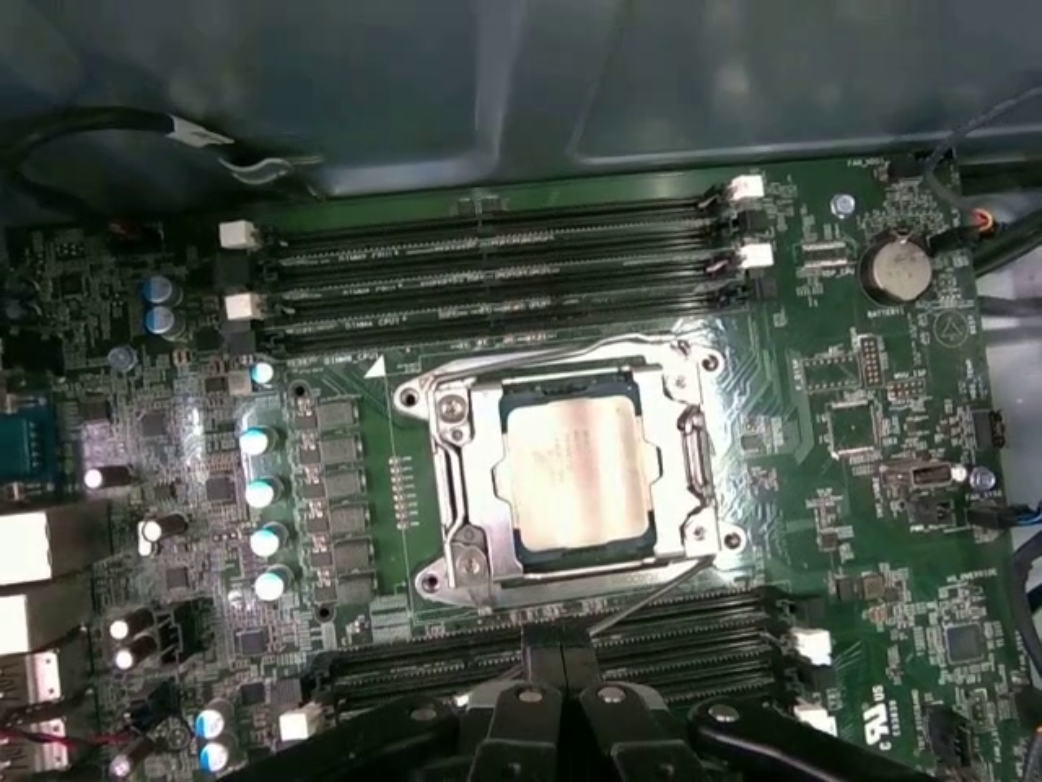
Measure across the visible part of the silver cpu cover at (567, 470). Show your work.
True span ≈ 8.2 cm
Edges: (438, 487), (708, 453)
Apparent span = √((708 - 438)² + (487 - 453)²) = 272 px
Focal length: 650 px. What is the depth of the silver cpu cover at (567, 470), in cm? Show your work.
Distance from the camera = focal length × true span / apparent span = 650 × 8.2 / 272 = 19.6 cm
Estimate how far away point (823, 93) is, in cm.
16.9
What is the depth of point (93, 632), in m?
0.18
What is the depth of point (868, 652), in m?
0.20
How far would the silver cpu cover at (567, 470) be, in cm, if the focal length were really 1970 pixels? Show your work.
Distance from the camera = focal length × true span / apparent span = 1970 × 8.2 / 272 = 59.4 cm
